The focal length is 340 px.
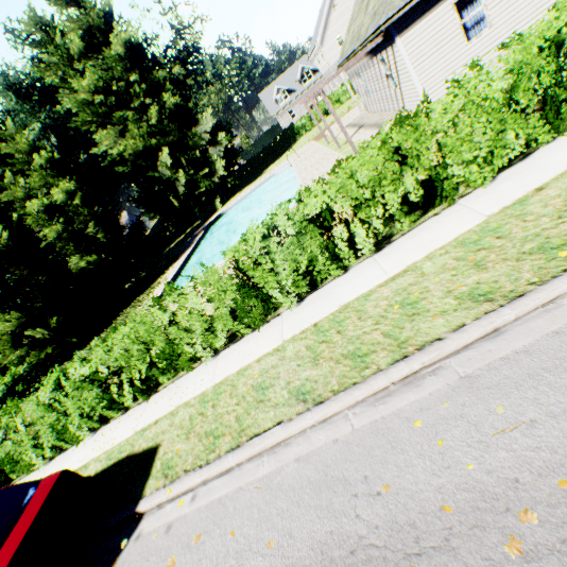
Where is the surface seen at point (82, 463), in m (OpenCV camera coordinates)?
(-4.69, 4.21, 7.73)

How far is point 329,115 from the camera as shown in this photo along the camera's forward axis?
144 feet

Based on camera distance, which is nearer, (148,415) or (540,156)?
(540,156)

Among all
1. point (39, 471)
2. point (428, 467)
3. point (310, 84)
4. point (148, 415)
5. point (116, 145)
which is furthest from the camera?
point (310, 84)

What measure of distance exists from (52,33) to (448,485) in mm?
44929

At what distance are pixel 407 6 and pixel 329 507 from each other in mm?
15524

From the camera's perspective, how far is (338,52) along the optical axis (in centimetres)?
4903

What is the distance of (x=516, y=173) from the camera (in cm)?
590

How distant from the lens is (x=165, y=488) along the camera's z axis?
5.05 meters

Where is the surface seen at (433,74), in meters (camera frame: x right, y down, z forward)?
(5.87, -8.09, 13.69)

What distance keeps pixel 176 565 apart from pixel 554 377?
462cm

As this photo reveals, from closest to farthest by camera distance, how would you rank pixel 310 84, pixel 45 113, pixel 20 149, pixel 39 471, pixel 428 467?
pixel 428 467
pixel 39 471
pixel 20 149
pixel 45 113
pixel 310 84

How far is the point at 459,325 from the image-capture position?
13.2 ft

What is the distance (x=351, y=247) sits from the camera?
7.61m

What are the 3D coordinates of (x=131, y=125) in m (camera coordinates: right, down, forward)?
(-14.92, -15.33, 34.33)

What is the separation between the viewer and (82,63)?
34506 millimetres

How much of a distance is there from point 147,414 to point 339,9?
56617 mm

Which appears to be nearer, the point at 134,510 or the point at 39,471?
the point at 134,510

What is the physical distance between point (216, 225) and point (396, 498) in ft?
108

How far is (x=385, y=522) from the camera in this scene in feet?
9.52

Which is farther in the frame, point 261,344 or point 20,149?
point 20,149

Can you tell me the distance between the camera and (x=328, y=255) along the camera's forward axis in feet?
22.2

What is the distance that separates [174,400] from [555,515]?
6.64 m
